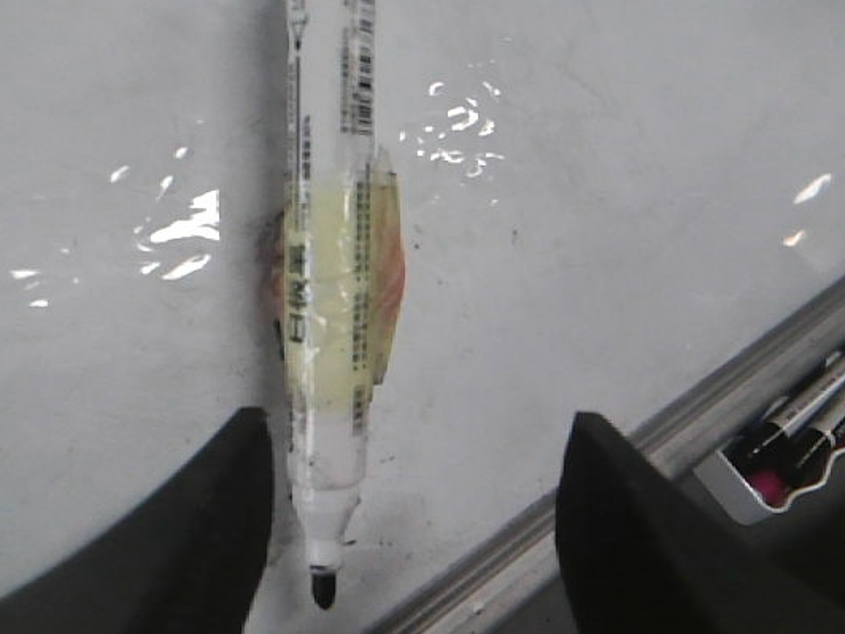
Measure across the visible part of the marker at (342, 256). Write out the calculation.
True size ≈ 1.7 cm
Endpoints: (285, 255), (377, 257)
Size in pixels = √((377 - 285)² + (257 - 255)²) = 92 px
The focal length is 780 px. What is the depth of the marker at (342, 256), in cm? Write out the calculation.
Distance from the camera = focal length × true size / size in pixels = 780 × 1.7 / 92 = 14.4 cm
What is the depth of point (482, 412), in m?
0.179
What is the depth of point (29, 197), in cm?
13.0
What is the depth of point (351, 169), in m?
0.140
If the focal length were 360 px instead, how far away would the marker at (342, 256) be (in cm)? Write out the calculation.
Distance from the camera = focal length × true size / size in pixels = 360 × 1.7 / 92 = 6.7 cm
